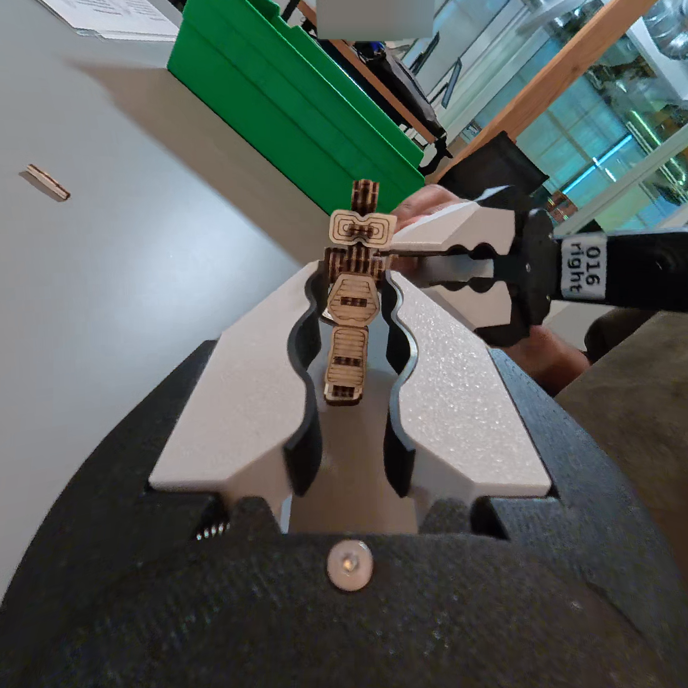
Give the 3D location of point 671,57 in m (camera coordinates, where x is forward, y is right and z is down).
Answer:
(2.827, 2.697, -2.362)

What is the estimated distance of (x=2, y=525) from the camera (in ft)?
0.383

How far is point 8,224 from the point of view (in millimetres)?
166

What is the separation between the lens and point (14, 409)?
133 millimetres

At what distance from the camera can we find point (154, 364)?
175mm

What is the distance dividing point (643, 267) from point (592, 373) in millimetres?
133

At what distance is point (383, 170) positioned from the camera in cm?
37.5

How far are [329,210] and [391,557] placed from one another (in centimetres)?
40.5

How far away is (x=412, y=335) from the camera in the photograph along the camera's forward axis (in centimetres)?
9.7

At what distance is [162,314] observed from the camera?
193 mm

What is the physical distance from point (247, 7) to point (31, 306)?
327mm

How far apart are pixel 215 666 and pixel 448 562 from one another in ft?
0.096

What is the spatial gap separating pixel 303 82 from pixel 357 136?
0.070 m

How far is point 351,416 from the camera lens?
0.245m

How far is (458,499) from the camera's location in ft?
0.220

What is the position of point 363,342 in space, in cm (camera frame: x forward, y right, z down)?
(14.3, 0.7, -0.2)

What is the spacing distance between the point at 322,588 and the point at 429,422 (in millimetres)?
35

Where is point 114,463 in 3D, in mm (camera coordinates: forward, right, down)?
(71, -40, 20)
